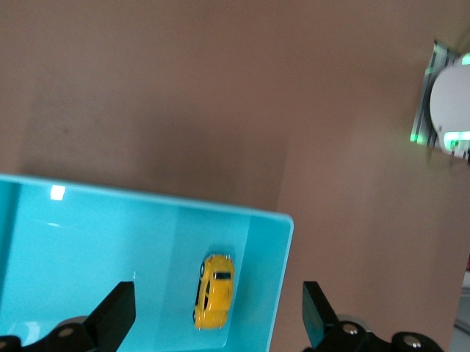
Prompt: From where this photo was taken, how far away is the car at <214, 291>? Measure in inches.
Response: The range from the camera to the car at <214, 291> is 15.1 inches.

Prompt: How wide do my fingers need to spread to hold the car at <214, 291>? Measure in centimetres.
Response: The physical width of the car at <214, 291> comes out to 4.9 centimetres.

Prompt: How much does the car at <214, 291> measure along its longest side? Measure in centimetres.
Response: The overall length of the car at <214, 291> works out to 10.4 centimetres.

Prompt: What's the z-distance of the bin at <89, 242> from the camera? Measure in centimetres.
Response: The z-distance from the camera to the bin at <89, 242> is 34.7 centimetres.

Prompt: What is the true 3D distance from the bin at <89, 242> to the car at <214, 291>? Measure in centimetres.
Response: The 3D distance between the bin at <89, 242> and the car at <214, 291> comes to 17.1 centimetres.

